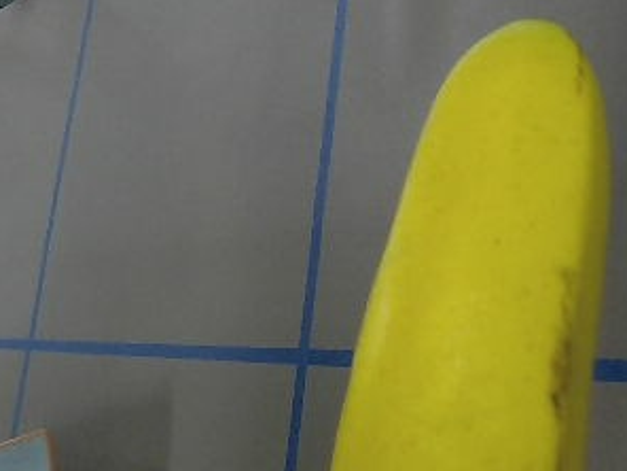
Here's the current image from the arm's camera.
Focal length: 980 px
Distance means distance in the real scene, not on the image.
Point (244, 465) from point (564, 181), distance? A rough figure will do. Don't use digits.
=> fifty-two centimetres
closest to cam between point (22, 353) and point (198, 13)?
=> point (198, 13)
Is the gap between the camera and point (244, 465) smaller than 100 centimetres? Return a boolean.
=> true
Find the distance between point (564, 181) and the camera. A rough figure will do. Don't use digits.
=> fifteen centimetres
